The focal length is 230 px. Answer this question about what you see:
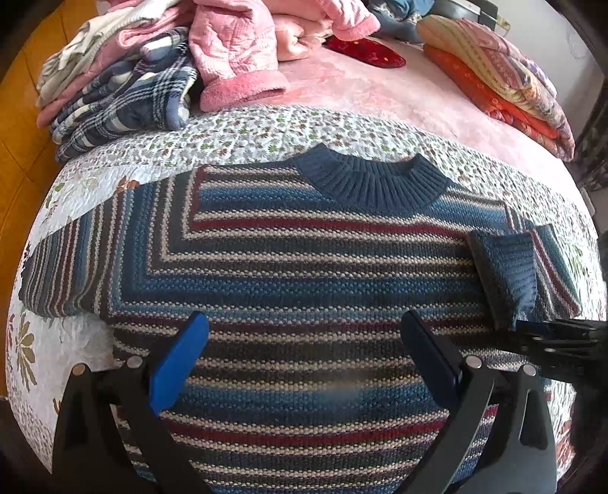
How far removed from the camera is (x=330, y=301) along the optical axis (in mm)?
192

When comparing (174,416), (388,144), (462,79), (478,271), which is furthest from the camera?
(462,79)

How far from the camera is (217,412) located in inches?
5.68

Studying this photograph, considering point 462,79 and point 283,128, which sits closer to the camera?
point 283,128

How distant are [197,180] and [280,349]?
0.663 feet

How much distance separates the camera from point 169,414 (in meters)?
0.14

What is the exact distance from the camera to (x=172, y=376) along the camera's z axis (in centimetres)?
7.1

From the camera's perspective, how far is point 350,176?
247 mm

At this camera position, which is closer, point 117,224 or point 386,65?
point 117,224

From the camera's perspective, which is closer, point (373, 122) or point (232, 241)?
point (232, 241)

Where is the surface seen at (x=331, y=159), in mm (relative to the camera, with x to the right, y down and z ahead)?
(30, -105, 258)

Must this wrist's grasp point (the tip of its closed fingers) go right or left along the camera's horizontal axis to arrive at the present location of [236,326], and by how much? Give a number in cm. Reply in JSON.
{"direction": "left", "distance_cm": 5.7}

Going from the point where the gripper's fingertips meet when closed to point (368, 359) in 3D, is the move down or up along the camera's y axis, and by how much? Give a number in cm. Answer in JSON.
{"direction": "down", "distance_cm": 5.3}

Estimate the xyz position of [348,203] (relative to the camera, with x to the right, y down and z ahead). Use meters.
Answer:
(0.045, -0.047, 0.233)

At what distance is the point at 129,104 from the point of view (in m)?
0.24

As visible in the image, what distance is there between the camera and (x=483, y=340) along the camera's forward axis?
17.3 centimetres

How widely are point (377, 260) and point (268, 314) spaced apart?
0.360 ft

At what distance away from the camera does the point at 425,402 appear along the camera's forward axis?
14.9cm

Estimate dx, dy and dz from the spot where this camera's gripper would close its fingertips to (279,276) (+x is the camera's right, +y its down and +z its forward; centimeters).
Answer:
(-2.3, -1.2, 7.2)

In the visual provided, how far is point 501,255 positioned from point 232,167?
32.7cm

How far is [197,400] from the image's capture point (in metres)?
0.15

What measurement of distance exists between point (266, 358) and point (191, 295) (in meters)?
0.09

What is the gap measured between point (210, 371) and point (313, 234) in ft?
0.50

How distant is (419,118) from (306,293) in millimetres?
395

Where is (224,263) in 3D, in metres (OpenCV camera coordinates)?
(-0.074, 0.013, 0.206)

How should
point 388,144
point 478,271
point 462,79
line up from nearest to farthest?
point 478,271 → point 388,144 → point 462,79

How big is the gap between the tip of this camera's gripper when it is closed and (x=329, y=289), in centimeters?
7.0
